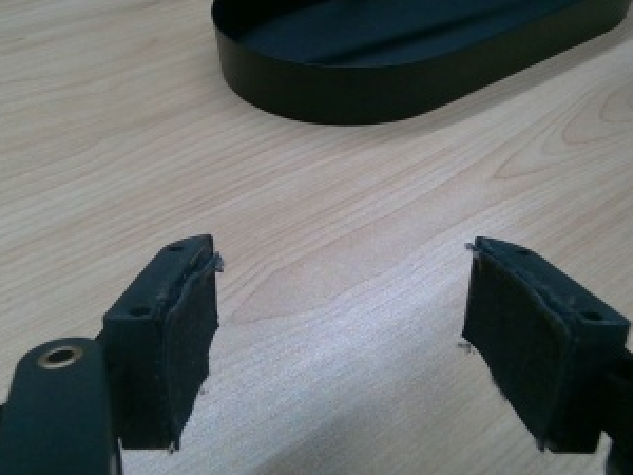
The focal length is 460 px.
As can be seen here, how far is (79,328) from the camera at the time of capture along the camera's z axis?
15.1 centimetres

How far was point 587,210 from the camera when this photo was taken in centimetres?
18.8

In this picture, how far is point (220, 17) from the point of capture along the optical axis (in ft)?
0.856

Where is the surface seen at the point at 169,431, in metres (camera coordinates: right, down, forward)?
(-0.024, 0.031, 0.073)

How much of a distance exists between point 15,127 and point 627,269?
28.4 cm

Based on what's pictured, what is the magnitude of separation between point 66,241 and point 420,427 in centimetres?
14.7

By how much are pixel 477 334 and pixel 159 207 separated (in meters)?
0.141

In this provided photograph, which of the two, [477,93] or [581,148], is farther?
[477,93]

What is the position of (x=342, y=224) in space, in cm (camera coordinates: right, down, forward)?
(1.0, -0.5, 18.4)

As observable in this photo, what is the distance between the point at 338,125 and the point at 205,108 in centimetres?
7.2

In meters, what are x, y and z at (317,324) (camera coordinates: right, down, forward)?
(0.000, 0.029, 0.153)

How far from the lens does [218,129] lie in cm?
22.8

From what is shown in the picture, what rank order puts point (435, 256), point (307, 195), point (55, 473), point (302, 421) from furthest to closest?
point (307, 195), point (435, 256), point (302, 421), point (55, 473)

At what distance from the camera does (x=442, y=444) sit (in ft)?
0.417

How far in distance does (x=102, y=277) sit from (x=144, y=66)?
0.161 metres

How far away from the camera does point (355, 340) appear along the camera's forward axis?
0.489 ft

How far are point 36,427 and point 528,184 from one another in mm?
196

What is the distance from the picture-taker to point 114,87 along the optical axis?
0.257 m

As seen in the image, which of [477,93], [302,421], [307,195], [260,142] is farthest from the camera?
[477,93]

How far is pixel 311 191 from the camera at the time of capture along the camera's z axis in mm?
197

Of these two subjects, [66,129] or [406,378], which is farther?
[66,129]

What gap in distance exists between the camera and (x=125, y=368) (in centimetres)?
6.9

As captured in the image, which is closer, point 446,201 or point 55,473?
point 55,473
